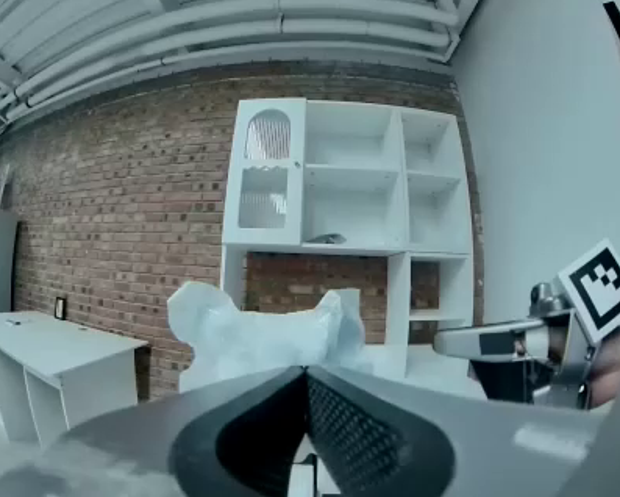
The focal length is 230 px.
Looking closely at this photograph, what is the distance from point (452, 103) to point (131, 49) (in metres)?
2.132

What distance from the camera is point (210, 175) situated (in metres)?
1.189

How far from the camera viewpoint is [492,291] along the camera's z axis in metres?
1.058

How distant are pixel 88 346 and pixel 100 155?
124.5 centimetres

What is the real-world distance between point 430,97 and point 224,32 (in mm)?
1314

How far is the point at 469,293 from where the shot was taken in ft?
2.720

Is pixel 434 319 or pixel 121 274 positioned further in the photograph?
pixel 121 274

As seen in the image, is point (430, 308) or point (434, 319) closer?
point (434, 319)

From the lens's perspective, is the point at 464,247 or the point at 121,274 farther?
the point at 121,274

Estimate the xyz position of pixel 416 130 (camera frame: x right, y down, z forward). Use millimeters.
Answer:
(521, -570, 1030)

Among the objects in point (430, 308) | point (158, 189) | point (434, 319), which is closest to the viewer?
point (434, 319)

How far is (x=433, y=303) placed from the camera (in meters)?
1.054

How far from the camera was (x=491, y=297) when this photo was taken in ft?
3.496

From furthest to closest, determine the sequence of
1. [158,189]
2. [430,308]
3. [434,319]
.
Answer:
[158,189] > [430,308] > [434,319]

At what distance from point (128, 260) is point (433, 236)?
1628 mm

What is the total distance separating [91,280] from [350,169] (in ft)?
5.257

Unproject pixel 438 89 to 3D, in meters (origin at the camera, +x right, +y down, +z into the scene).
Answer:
(0.852, -1.033, 1.278)

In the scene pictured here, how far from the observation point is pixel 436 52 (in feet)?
3.693

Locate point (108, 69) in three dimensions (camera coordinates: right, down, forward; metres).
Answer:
(-1.428, -1.293, 1.101)

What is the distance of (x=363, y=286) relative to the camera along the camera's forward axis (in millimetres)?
1125

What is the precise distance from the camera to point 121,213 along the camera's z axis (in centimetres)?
116.4

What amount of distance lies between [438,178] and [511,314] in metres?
0.728

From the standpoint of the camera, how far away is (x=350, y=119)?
101.1cm
